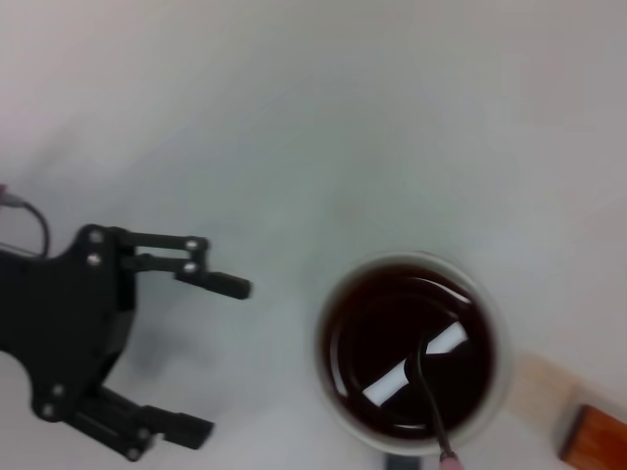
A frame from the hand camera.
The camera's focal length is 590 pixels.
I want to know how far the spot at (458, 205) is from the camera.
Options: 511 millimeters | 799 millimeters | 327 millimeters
327 millimeters
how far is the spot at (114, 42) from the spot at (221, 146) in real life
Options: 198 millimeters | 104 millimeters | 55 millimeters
104 millimeters
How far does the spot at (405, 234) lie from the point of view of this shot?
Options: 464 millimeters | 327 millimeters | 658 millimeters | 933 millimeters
327 millimeters
